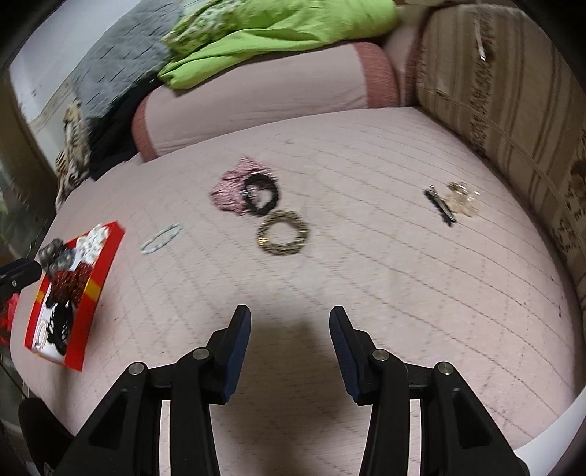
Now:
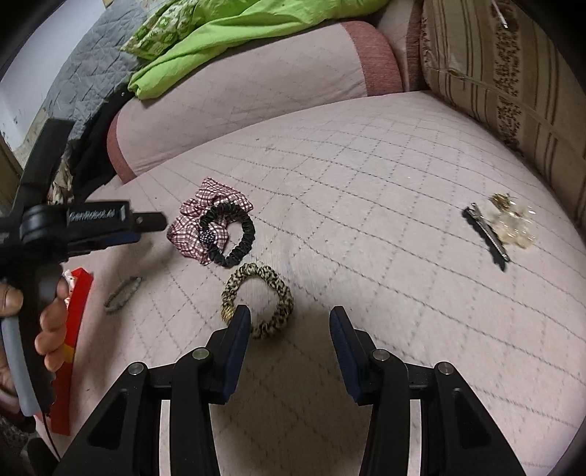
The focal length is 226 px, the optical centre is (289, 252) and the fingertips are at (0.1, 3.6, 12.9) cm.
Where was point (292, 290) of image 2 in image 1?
[308, 225]
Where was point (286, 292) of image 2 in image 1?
[304, 225]
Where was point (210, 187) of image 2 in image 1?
[247, 163]
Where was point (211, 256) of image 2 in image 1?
[248, 208]
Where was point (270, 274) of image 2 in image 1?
[293, 215]
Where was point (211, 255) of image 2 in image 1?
[248, 207]
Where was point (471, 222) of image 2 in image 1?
[429, 198]
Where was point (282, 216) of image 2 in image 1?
[300, 186]
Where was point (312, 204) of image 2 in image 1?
[321, 180]
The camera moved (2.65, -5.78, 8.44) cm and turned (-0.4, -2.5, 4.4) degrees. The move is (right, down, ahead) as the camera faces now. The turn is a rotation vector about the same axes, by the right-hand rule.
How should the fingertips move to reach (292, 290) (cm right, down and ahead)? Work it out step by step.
Match in image 1: (308, 225)
Lens distortion: small
Corrected for the turn = (308, 225) rotated by (0.4, 2.5, -4.4) degrees = (316, 222)
Shift in y = 222 - 290 = -68 px
Pixels from centre = 222 - 252 = -30 px
Depth = (focal length * move down - pixels from centre * move ahead) / shift = (226 * (-5.78) - (-30) * 8.44) / (-68) = (-1306.28 - (-253.2)) / (-68) = -1053.08 / (-68) = 15.5 cm
Right of the camera = (x - centre x) * depth / focal length = (292 - 289) * 15.5 / 226 = 0.2 cm
Down from the camera = (y - centre y) * depth / focal length = (290 - 252) * 15.5 / 226 = 2.6 cm
Offset = (right, down, depth) - fingertips = (0.2, 2.6, 15.5) - (0.1, 3.6, 12.9) = (0.1, -1.0, 2.6) cm
Between the fingers? no
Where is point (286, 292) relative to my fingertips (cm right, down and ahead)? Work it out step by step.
Match in image 1: (304, 225)
Lens distortion: small
Corrected for the turn = (304, 225) rotated by (0.4, 2.5, -4.4) degrees = (312, 222)
Shift in y = 222 - 292 = -70 px
Pixels from centre = 222 - 252 = -30 px
Depth = (focal length * move down - pixels from centre * move ahead) / shift = (226 * (-5.78) - (-30) * 8.44) / (-70) = (-1306.28 - (-253.2)) / (-70) = -1053.08 / (-70) = 15.0 cm
Right of the camera = (x - centre x) * depth / focal length = (286 - 289) * 15.0 / 226 = -0.2 cm
Down from the camera = (y - centre y) * depth / focal length = (292 - 252) * 15.0 / 226 = 2.7 cm
Offset = (right, down, depth) - fingertips = (-0.2, 2.7, 15.0) - (0.1, 3.6, 12.9) = (-0.3, -0.9, 2.1) cm
Between the fingers? no
